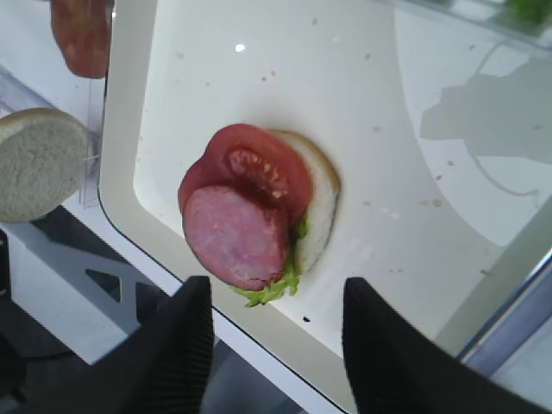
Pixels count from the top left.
**Question:** Relative move from jaws to the long cream-white metal-rimmed tray at (424,111) in cm? Reply in plain English.
**Answer:** My fingers reach the long cream-white metal-rimmed tray at (424,111) once I move 6.7 centimeters right, 3.9 centimeters up and 9.1 centimeters forward.

**Question:** If the gripper were to line up with the round pinkish-brown meat patty at (236,235), would it shift left or right? Reply in plain English.
**Answer:** Aligning the TCP with the round pinkish-brown meat patty at (236,235) requires a shift to the left.

**Question:** how much do we shift the wrist sideways to center the fingers on the red tomato slice at (244,157)
[cm] Reply in plain English.
**Answer:** Centering the tool tip on the red tomato slice at (244,157) calls for a sideways translation of 1.6 centimeters left.

**Question:** For the hand to aim right at the red tomato slice at (244,157), up or down according to its camera? Reply in plain English.
**Answer:** From the wrist cam's viewpoint, getting the tool on the red tomato slice at (244,157) means going up.

**Question:** Given the gripper's current pointing direction, how far ahead of the fingertips is the red tomato slice at (244,157) in cm? Reply in plain English.
**Answer:** The forward offset of the red tomato slice at (244,157) from the gripper's fingertips along the tool axis is 10.8 centimeters.

**Question:** Please estimate how far the round pinkish-brown meat patty at (236,235) lies ahead of the gripper tips along its pointing axis. [cm] Reply in plain English.
**Answer:** Measured along the approach axis, the fingertips are short of the round pinkish-brown meat patty at (236,235) by 10.0 centimeters.

